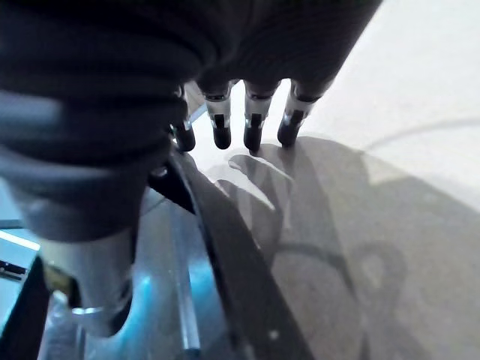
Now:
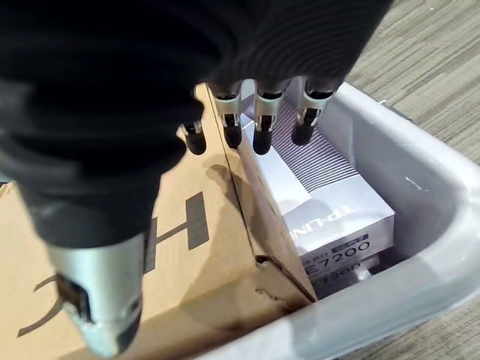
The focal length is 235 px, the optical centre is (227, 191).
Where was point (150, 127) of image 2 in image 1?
on the gripper
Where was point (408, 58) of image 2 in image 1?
out of view
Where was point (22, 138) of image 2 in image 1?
on the gripper
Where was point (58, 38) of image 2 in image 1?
on the gripper
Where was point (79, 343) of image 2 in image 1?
out of view
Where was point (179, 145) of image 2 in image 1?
on the gripper
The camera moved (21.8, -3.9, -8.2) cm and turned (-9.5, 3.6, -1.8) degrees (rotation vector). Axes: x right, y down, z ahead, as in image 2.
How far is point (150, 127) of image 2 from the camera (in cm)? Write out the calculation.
Same point in image 1: it moves with the camera, so can't triangulate
Depth by eye: about 5.3 cm
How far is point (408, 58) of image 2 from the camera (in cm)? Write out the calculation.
Same point in image 1: out of view, so can't triangulate
Depth by eye: about 76.4 cm
